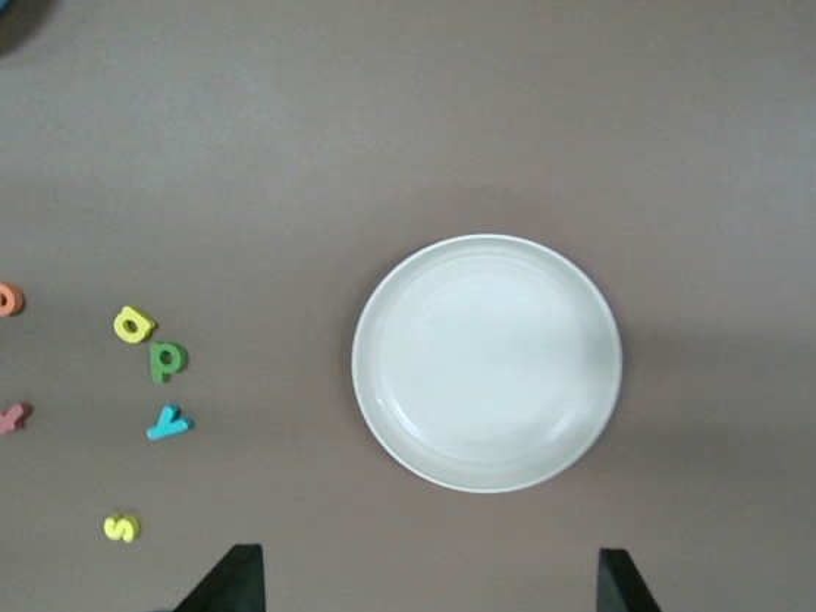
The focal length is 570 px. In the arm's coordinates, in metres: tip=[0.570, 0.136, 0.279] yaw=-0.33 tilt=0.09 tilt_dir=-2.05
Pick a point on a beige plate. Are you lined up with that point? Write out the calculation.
Beige plate: pixel (486, 364)
Where the gripper would land: (460, 356)
Offset right in the image ≈ 0.020 m
Offset up in the image ≈ -0.007 m
Image right, in the arm's axes = (cos(yaw), sin(yaw)) = (cos(-0.33), sin(-0.33)) = (0.946, -0.324)
Image up, in the arm's axes = (-sin(yaw), cos(yaw)) = (0.324, 0.946)
Move = offset right × image right + offset up × image up = 0.020 × (0.946, -0.324) + (-0.007) × (0.324, 0.946) = (0.017, -0.013) m
Goal = tip + move = (0.570, 0.136) + (0.017, -0.013) = (0.587, 0.123) m
Distance to move = √(0.017² + (-0.013)²) = 0.021 m
Lined up (within 0.02 m)? 0.021 ≥ 0.02, so no
